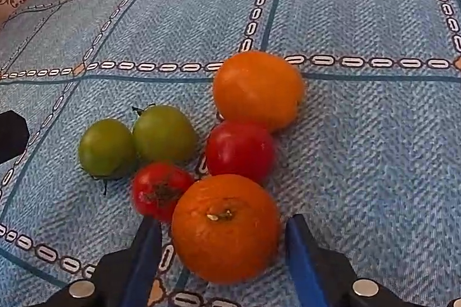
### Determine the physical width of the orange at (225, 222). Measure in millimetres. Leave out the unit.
36

